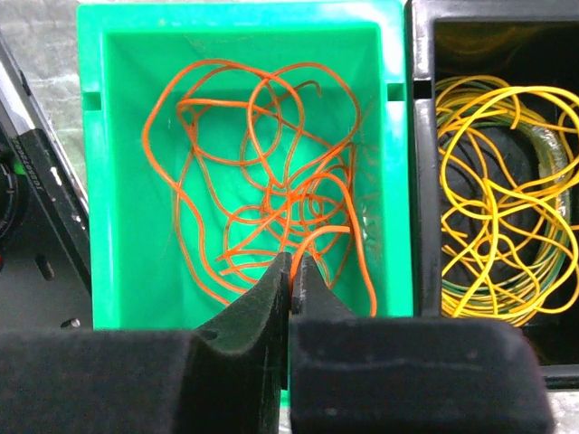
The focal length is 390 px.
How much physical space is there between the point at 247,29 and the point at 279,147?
0.081 metres

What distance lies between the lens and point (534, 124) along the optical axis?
0.664ft

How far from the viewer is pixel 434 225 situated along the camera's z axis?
0.475ft

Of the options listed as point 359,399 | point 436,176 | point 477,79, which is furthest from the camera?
point 477,79

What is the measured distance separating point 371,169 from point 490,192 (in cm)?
8.2

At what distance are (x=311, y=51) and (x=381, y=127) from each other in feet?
0.154

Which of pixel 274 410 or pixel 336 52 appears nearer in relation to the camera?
pixel 274 410

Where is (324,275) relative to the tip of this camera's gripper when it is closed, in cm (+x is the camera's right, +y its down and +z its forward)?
(1.7, 1.5, 7.0)

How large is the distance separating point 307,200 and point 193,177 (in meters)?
0.065

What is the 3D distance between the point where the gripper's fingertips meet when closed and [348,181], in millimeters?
76

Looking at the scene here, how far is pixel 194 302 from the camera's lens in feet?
0.734

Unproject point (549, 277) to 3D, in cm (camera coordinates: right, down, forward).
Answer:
(14.4, 3.3, 20.8)

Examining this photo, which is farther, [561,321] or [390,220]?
[561,321]

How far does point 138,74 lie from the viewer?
0.168 m

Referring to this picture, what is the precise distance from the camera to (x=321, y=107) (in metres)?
0.218

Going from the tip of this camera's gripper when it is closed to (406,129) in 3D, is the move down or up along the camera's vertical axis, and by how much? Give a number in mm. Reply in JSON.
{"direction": "up", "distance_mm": 51}

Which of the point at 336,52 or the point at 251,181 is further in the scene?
the point at 251,181

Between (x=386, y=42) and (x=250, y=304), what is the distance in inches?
4.28

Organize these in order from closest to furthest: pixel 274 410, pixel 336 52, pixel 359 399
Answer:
pixel 359 399
pixel 274 410
pixel 336 52

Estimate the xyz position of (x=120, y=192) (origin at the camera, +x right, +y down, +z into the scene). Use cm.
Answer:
(-6.4, -1.0, 15.3)

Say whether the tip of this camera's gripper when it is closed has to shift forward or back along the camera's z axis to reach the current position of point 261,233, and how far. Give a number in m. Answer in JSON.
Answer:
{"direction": "forward", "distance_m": 0.072}

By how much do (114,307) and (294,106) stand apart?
13.6 cm

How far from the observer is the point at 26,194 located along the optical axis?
0.719ft

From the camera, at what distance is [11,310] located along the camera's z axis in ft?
0.732

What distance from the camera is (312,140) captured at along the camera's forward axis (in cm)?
21.9

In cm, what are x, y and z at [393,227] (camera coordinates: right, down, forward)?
(4.0, 0.4, 14.6)

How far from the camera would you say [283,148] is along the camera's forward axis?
0.720 feet
